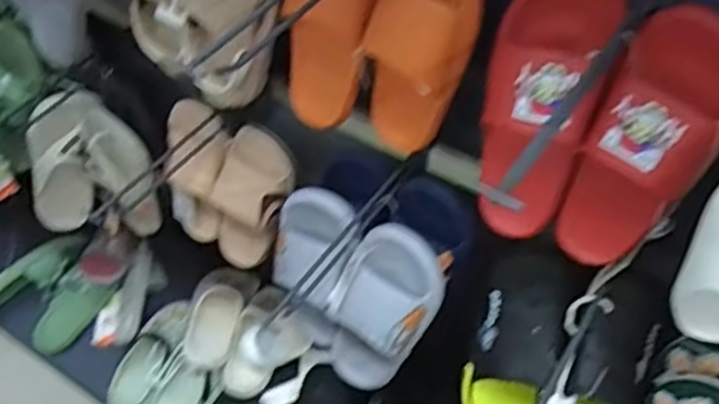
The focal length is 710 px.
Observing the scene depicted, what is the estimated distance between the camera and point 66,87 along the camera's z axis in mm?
1162

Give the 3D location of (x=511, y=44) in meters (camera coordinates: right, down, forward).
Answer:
(0.149, -0.153, 0.693)

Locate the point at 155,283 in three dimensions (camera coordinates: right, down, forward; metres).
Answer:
(-0.492, 0.195, 1.708)

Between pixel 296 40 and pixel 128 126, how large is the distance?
49.4 cm

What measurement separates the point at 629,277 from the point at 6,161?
1.07 m

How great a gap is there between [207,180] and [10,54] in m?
0.44

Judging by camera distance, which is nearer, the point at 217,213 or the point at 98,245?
the point at 217,213

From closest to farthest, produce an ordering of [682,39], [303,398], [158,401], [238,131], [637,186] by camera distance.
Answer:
[682,39]
[637,186]
[238,131]
[303,398]
[158,401]

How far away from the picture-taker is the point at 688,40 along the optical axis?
0.60 metres

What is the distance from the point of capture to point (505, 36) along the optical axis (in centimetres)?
69.5

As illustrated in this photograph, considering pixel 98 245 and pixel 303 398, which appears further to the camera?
pixel 98 245

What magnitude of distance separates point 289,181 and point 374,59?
1.018ft

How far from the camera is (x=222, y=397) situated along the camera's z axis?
1.50m

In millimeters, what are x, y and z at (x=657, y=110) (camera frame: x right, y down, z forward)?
(262, -80, 626)

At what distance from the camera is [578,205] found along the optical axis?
0.74m

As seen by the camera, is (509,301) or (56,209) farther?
(56,209)

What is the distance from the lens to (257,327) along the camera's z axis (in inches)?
56.87

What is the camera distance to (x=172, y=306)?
1.67 m

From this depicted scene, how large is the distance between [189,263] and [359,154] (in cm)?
87.6

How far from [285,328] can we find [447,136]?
0.65 metres

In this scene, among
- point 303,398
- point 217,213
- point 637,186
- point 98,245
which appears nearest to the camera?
point 637,186

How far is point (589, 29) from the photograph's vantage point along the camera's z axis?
2.236ft

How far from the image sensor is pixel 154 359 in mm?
1570
